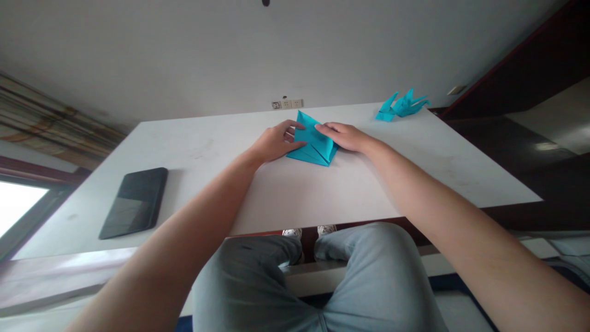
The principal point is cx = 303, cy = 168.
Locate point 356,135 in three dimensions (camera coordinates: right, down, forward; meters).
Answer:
(0.112, -0.093, 0.304)

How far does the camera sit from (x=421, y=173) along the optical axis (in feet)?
0.764

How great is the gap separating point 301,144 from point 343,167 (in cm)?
12.3

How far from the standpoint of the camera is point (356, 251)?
1.385 ft

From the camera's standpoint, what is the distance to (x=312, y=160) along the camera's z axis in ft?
1.051

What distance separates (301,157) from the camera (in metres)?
0.328

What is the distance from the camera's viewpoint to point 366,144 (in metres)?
0.290

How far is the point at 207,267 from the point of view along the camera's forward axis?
338 mm

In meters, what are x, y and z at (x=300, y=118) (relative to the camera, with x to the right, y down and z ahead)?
(-0.009, -0.156, 0.340)

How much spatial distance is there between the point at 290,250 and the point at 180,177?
606mm

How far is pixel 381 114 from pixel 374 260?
20.19 inches

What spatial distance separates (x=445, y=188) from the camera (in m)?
0.215

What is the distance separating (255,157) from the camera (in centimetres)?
26.6

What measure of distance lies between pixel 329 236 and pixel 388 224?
0.349 m

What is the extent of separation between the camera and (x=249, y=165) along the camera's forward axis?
26.0 cm

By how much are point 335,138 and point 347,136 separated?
0.026 m

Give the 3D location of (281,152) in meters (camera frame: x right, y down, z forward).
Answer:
(-0.049, -0.047, 0.312)
